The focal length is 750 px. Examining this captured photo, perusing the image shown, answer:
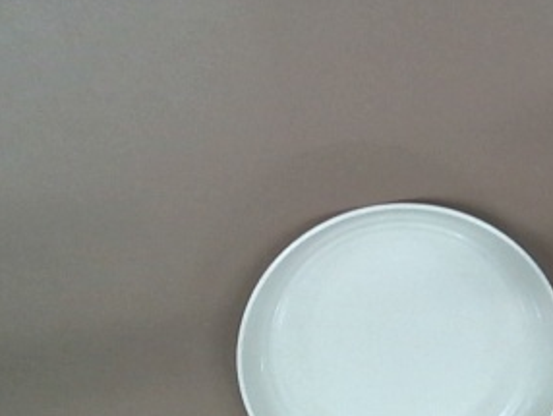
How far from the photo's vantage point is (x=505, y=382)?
1.496ft

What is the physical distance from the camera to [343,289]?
18.12 inches

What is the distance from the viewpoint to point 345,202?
450 millimetres

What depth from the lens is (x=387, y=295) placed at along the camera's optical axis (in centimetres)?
45.7

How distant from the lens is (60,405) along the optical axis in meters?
0.515

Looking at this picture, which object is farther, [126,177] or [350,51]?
[126,177]

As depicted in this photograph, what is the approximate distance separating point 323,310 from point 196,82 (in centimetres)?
15.6

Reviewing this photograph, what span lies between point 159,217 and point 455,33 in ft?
0.682

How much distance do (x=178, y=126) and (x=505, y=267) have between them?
0.211 metres

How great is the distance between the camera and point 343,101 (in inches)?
17.17

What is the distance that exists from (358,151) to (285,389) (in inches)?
6.17

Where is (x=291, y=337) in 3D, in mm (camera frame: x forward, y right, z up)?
(472, 10, -80)

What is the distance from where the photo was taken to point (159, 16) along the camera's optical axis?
17.42 inches

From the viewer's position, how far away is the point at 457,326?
17.88 inches

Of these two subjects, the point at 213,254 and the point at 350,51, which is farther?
the point at 213,254

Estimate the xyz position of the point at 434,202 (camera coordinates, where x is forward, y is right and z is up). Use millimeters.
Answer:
(441, 94, 3)

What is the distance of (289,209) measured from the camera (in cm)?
45.8

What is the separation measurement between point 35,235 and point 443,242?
24.8cm

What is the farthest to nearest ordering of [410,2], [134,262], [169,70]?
[134,262] → [169,70] → [410,2]

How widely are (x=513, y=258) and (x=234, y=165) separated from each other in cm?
17.4

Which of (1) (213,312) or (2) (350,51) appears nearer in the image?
(2) (350,51)

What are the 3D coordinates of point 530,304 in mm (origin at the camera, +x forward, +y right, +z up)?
(437, 153, -59)

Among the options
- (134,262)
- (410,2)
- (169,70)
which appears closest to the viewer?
(410,2)
